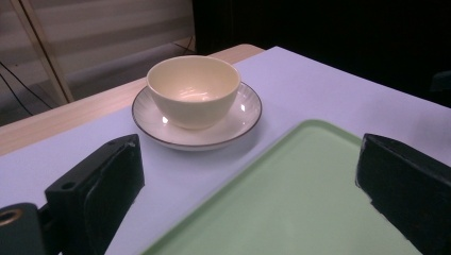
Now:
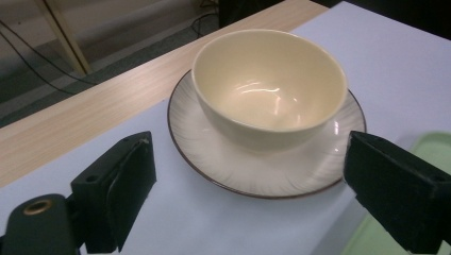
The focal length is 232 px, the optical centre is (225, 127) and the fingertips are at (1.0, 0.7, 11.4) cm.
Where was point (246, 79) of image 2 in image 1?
[186, 87]
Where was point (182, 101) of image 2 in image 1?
[143, 101]
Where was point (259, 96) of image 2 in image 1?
[194, 97]
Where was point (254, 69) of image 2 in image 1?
[191, 81]
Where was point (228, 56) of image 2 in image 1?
[172, 72]
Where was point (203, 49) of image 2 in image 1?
[154, 67]
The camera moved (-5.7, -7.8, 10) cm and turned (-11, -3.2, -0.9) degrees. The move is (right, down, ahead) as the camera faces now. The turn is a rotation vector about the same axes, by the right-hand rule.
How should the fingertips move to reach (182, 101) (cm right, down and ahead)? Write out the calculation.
Match in image 1: (143, 101)
Lens distortion: small
With the camera's turn undone = (143, 101) rotated by (11, 3.2, 0.9) degrees = (155, 54)
Parallax in y = 54 - 101 = -47 px
Pixels from centre = 54 - 127 = -73 px
Depth = (focal length · move down - pixels from centre · move ahead) / parallax = (232 · (-7.8) - (-73) · 10) / (-47) = (-1809.6 - (-730)) / (-47) = -1079.6 / (-47) = 23.0 cm
Right of the camera = (x - centre x) · depth / focal length = (182 - 225) · 23.0 / 232 = -4.3 cm
Down from the camera = (y - centre y) · depth / focal length = (101 - 127) · 23.0 / 232 = -2.6 cm
Offset = (right, down, depth) - fingertips = (-4.3, -2.6, 23.0) - (1.0, 0.7, 11.4) = (-5.3, -3.3, 11.6) cm
If I closed now, would that point be between the fingertips? no
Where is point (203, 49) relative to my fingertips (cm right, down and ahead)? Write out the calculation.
Match in image 1: (154, 67)
Lens distortion: small
With the camera's turn undone = (154, 67) rotated by (11, 3.2, 0.9) degrees = (165, 17)
Parallax in x = 165 - 203 = -38 px
Pixels from centre = 165 - 225 = -60 px
Depth = (focal length · move right - pixels from centre · move ahead) / parallax = (232 · (-5.7) - (-60) · 10) / (-38) = (-1322.4 - (-600)) / (-38) = -722.4 / (-38) = 19.0 cm
Right of the camera = (x - centre x) · depth / focal length = (203 - 225) · 19.0 / 232 = -1.8 cm
Down from the camera = (y - centre y) · depth / focal length = (49 - 127) · 19.0 / 232 = -6.4 cm
Offset = (right, down, depth) - fingertips = (-1.8, -6.4, 19.0) - (1.0, 0.7, 11.4) = (-2.8, -7.1, 7.6) cm
If I closed now, would that point be between the fingertips? no
